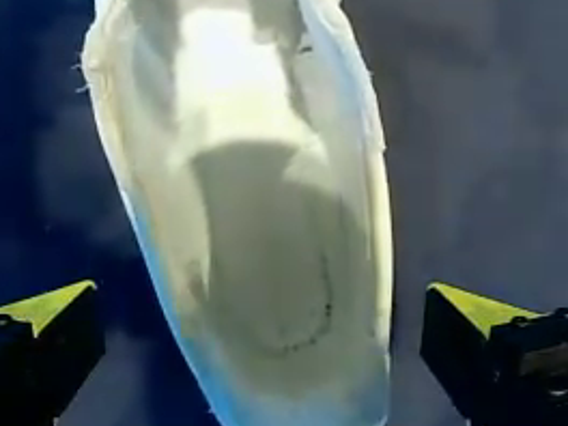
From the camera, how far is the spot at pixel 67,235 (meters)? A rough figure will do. 0.21 meters
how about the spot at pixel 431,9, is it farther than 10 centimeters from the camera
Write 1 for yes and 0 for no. 1
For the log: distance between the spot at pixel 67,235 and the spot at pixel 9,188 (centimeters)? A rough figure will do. 4 centimeters
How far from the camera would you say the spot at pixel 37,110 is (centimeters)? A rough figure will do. 20 centimeters
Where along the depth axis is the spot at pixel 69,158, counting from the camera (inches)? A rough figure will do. 8 inches
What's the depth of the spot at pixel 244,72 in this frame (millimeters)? 192 millimeters
